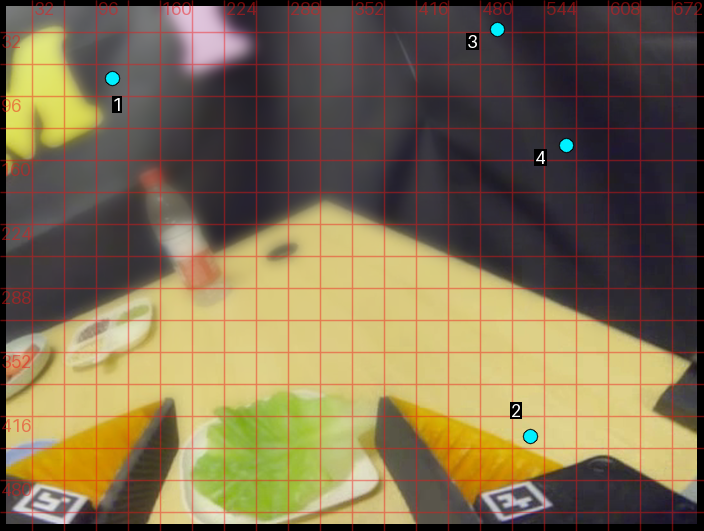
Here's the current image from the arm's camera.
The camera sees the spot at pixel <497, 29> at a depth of 60 centimetres.
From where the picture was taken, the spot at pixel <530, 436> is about 23 centimetres away.
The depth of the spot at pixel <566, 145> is 65 centimetres.
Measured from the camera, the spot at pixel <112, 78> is 69 centimetres away.
